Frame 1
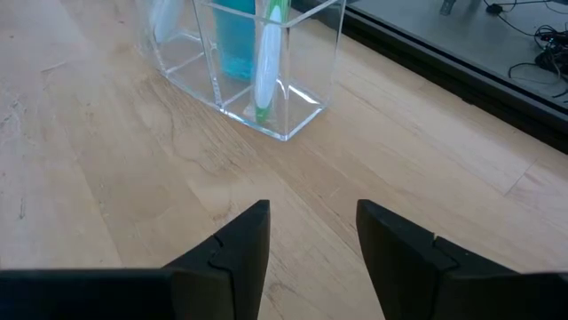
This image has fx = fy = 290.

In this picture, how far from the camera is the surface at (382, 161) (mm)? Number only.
185
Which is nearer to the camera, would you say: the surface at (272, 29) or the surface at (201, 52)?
surface at (272, 29)
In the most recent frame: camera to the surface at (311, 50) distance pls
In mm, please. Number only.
272
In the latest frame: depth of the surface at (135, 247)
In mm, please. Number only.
148
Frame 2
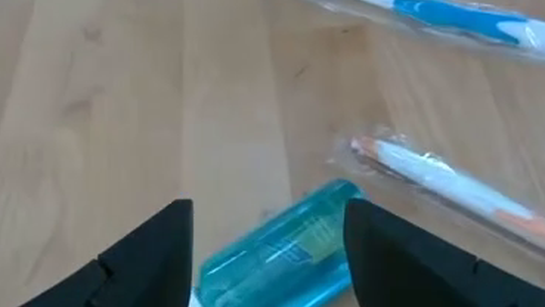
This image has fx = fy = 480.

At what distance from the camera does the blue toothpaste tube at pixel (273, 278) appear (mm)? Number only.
161
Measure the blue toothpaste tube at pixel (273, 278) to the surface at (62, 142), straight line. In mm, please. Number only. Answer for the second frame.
123
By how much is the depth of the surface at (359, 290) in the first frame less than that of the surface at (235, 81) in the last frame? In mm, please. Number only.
96
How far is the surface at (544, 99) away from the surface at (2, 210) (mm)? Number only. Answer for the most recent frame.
241
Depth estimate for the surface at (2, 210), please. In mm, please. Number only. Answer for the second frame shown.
200
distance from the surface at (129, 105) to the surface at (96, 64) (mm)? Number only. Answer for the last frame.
36
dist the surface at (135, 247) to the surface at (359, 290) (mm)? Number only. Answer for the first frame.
114
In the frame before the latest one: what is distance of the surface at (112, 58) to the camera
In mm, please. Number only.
263
